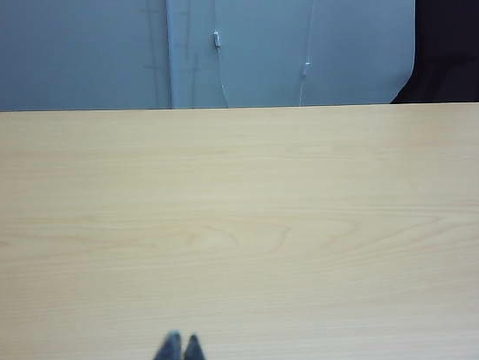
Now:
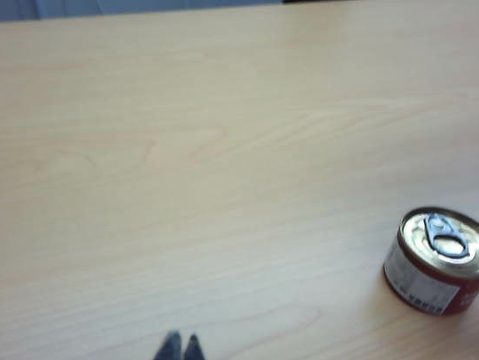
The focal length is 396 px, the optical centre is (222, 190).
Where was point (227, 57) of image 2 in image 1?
[354, 152]
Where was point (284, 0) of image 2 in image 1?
[398, 92]
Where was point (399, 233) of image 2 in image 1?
out of view
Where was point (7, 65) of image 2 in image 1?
[163, 146]
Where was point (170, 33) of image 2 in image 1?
[298, 126]
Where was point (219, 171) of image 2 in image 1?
[353, 265]
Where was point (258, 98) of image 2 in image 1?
[387, 196]
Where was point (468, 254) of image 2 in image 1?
out of view
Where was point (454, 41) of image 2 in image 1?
out of view
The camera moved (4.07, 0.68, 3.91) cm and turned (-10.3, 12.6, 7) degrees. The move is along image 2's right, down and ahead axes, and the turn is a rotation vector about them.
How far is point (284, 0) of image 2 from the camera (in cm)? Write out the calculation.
Same point in image 1: (398, 92)
Lens distortion: small
With the camera's turn undone = (398, 92) rotated by (10.3, -12.6, -7) degrees = (292, 6)
Parallax in x = 292 - 284 = 8 px, too small to triangulate
Estimated depth ≈ 190.0 cm
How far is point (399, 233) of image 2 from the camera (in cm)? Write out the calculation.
Same point in image 1: out of view, so can't triangulate
Estimated depth ≈ 23.5 cm
